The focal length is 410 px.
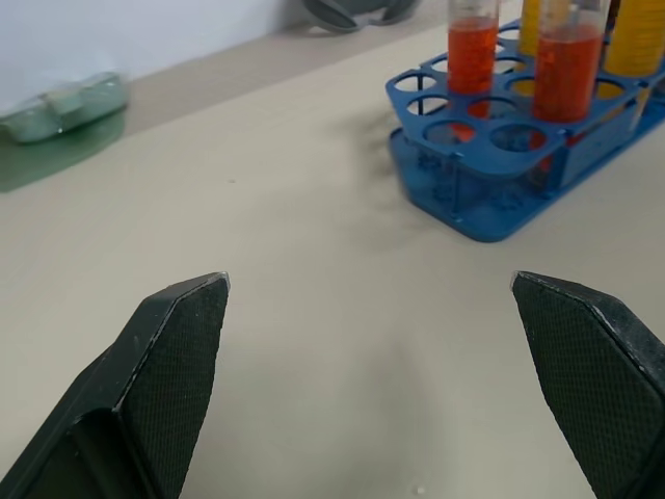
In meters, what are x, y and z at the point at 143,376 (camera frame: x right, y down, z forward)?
(-0.028, 0.019, 0.061)

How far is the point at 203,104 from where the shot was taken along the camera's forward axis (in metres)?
0.438

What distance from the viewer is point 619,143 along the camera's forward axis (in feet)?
0.799

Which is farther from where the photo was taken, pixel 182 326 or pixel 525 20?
pixel 525 20

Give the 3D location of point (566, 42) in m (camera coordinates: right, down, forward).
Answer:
(0.111, -0.100, 0.194)

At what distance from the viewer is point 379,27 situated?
0.525 metres

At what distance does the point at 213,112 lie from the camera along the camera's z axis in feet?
1.364

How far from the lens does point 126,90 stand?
0.516m

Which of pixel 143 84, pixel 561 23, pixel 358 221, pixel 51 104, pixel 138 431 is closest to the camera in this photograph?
pixel 138 431

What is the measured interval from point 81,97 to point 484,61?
1.314ft

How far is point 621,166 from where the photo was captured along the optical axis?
24.4 centimetres

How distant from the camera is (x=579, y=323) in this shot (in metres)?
0.074

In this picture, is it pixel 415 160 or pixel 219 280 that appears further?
pixel 415 160

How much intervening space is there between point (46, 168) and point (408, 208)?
356mm

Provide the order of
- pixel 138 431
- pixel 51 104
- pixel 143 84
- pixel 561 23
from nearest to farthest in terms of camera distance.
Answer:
pixel 138 431, pixel 561 23, pixel 51 104, pixel 143 84

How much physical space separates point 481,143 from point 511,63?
0.110 m

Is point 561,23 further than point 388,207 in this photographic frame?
No

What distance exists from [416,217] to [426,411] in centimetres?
12.2

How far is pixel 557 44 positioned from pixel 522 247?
100 mm

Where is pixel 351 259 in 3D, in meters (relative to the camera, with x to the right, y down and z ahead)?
(0.010, 0.004, 0.224)

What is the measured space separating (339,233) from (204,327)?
6.39 inches

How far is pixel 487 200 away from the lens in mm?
231

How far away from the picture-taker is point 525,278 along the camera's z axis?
94 millimetres
